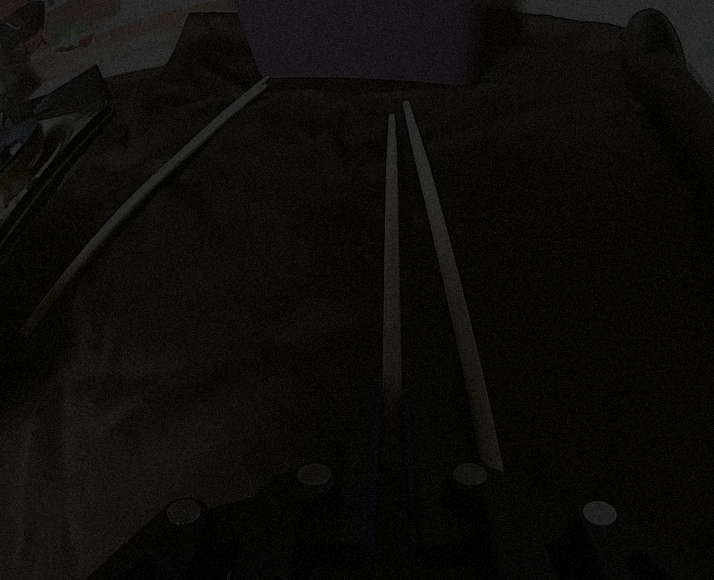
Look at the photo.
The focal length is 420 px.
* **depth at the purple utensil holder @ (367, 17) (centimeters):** 24.0
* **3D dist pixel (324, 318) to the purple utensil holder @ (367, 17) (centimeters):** 20.6
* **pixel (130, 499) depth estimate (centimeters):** 13.5
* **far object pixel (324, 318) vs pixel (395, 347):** pixel (324, 318)
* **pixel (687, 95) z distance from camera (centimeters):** 17.7
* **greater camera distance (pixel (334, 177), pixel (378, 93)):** pixel (378, 93)
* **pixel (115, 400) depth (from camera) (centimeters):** 16.2
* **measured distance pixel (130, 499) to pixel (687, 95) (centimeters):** 35.4
